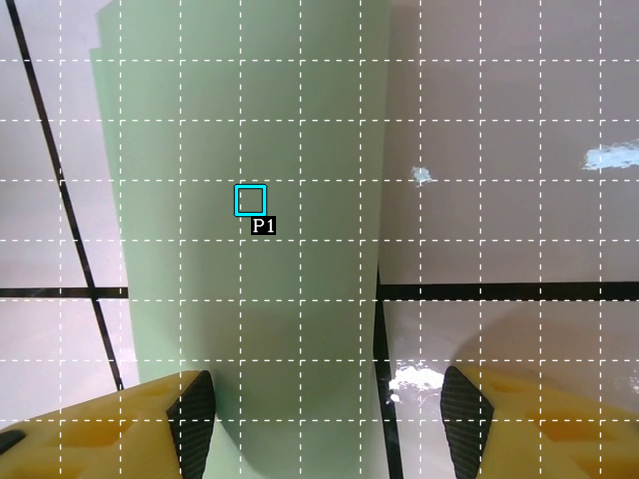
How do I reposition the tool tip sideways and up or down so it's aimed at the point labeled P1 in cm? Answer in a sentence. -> You point straight at the point labeled P1 after moving 1.9 centimeters to the left and 3.8 centimeters up.
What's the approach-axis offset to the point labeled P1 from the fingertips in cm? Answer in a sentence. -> The approach depth from the fingertips to the point labeled P1 is about 2.4 centimeters.
